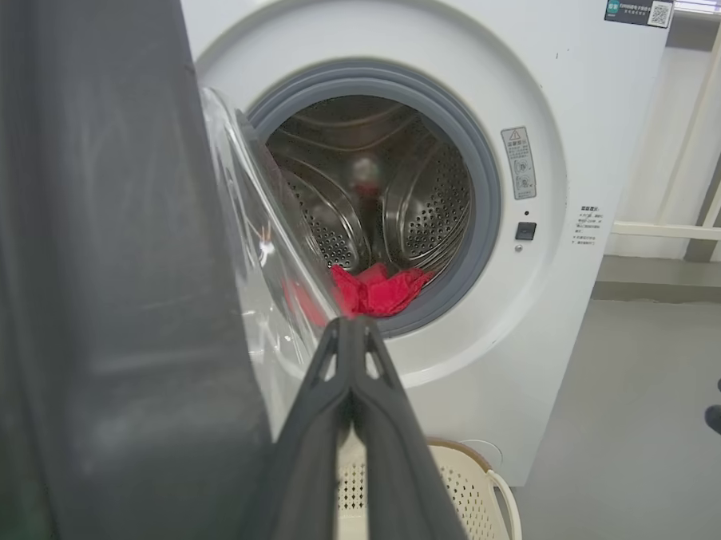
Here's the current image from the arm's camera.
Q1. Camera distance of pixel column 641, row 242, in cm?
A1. ~140.0 cm

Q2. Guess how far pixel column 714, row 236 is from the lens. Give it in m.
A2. ~1.273 m

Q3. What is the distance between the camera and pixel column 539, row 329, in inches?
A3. ~19.4 in

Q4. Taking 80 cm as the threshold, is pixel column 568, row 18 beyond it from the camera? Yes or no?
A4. No

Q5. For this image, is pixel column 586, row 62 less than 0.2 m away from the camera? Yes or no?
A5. No

